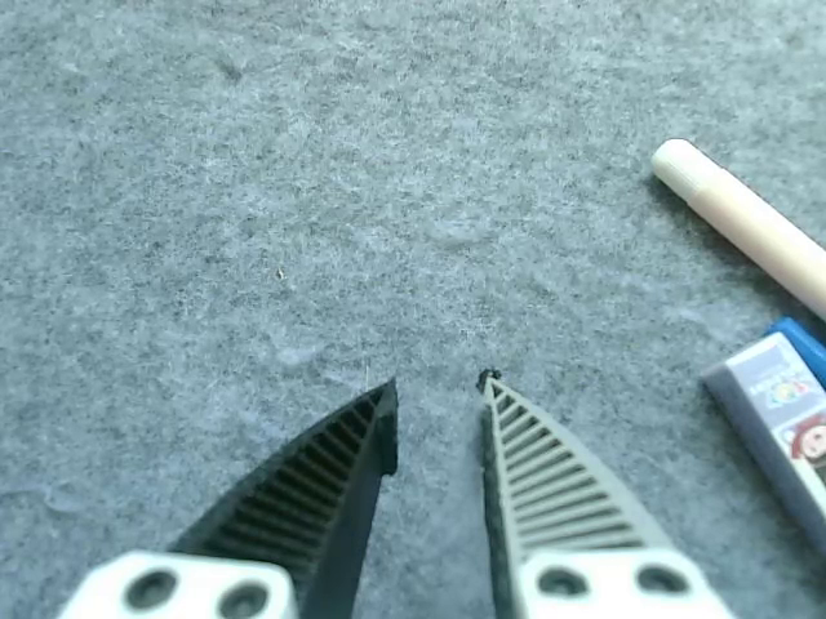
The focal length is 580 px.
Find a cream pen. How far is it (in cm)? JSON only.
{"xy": [742, 219], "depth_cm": 14.7}
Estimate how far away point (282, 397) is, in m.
0.155
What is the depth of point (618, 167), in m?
0.164
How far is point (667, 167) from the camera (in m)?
0.154
